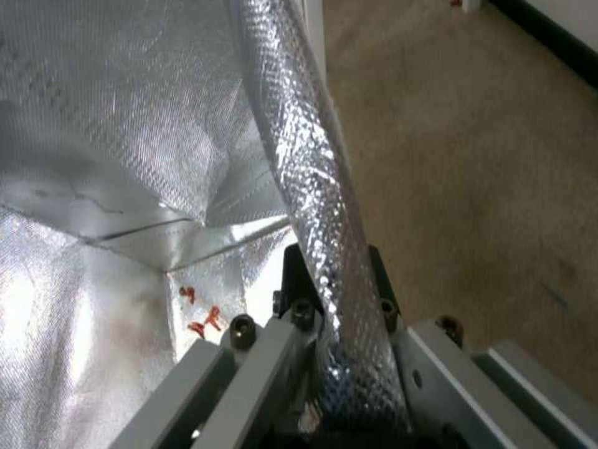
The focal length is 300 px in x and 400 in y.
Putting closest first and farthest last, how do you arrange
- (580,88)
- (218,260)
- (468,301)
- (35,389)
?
(35,389) < (218,260) < (468,301) < (580,88)

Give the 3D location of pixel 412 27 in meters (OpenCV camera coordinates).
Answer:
(0.370, -0.488, 0.981)

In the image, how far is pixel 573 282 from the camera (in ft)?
1.735

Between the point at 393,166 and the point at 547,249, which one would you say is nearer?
the point at 547,249

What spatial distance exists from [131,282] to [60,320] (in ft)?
0.198

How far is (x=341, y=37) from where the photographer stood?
1.042 meters

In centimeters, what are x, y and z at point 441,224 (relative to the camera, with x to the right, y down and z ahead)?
(29.8, -0.2, 63.1)

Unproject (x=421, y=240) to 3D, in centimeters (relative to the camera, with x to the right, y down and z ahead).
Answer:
(25.3, 2.2, 62.4)

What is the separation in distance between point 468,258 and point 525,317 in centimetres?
11.6

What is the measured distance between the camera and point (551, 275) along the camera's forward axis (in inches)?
21.34

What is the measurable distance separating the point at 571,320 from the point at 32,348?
708mm

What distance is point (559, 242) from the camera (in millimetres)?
566

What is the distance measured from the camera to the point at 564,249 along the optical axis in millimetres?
558

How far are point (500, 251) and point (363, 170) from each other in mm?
315

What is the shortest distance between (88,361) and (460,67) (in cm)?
96.4

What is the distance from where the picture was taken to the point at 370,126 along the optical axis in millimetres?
814

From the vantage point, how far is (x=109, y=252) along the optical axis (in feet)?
0.869

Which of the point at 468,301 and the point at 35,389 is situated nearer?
the point at 35,389

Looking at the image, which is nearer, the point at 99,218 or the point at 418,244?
the point at 99,218

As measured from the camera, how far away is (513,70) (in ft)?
2.602

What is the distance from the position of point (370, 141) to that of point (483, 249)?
1.078 feet

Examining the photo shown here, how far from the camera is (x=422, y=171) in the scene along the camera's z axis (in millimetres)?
707

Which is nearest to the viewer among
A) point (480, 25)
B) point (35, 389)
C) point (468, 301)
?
point (35, 389)
